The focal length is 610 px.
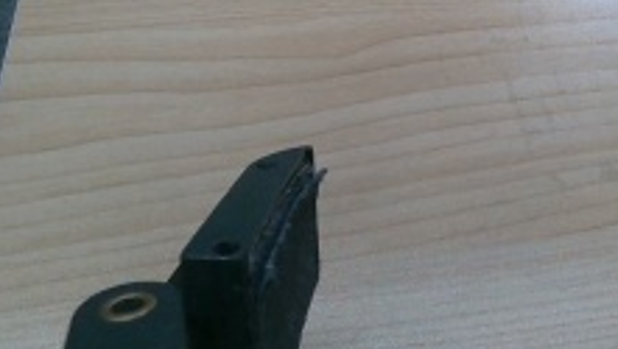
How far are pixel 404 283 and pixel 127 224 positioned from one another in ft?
0.233

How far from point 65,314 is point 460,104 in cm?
11.6

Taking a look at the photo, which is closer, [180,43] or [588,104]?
[588,104]

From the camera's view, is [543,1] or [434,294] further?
[543,1]

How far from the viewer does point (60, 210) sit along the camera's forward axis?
0.166m

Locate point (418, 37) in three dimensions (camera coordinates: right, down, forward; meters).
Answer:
(0.036, -0.044, 0.193)

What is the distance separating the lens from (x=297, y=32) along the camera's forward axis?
0.196 metres

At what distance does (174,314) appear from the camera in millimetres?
69

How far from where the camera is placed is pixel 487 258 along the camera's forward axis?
151mm

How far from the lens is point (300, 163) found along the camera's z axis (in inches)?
3.74

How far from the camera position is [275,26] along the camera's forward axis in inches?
7.79

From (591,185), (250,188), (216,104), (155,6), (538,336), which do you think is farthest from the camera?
(155,6)

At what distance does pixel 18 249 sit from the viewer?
16.0cm

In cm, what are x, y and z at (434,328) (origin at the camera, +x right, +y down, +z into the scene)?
(3.0, 3.7, 14.3)

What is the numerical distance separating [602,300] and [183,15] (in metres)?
0.151

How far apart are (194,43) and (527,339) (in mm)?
130

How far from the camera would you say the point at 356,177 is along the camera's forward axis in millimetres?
166

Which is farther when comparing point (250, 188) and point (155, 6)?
point (155, 6)

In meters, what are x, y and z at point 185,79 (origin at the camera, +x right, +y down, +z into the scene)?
(-0.035, -0.028, 0.187)

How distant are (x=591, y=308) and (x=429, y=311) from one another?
4.1 cm

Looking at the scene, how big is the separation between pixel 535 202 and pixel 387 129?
4.7 cm

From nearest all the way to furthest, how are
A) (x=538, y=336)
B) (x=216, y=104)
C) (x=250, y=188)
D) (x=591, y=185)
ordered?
(x=250, y=188) < (x=538, y=336) < (x=591, y=185) < (x=216, y=104)

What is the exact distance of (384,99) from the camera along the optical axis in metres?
0.180
